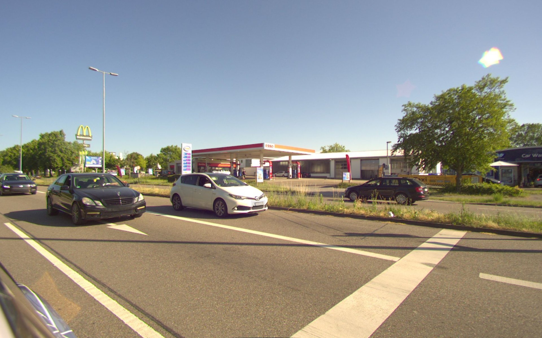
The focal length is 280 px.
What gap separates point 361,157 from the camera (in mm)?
60205

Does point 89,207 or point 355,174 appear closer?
point 89,207

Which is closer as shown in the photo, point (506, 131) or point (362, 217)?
point (362, 217)

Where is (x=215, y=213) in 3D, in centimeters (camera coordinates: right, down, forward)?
(-186, 158, 1013)

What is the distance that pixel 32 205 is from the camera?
525 inches

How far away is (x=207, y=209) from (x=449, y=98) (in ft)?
71.7

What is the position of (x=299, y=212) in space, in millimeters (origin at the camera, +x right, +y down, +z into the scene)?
(1191, 1577, 10334)

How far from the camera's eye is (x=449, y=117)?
71.2 ft

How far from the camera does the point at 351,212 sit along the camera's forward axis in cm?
926

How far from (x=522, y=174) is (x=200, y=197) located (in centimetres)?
4769

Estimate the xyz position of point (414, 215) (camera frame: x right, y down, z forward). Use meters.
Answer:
(4.35, 1.35, 8.27)

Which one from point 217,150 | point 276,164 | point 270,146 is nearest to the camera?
point 270,146

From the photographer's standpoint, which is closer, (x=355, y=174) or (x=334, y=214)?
(x=334, y=214)

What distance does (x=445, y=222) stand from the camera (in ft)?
24.7

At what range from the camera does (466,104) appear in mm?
20760

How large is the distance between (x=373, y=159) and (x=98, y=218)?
182 ft

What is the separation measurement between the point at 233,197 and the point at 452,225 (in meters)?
6.14

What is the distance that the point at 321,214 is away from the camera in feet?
32.0

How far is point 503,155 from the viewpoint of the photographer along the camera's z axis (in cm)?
3083

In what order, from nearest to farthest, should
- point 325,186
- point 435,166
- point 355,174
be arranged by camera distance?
point 435,166 → point 325,186 → point 355,174

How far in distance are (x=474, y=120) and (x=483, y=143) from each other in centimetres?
214

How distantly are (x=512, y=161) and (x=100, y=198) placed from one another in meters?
38.4

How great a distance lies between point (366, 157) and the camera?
58.0 metres
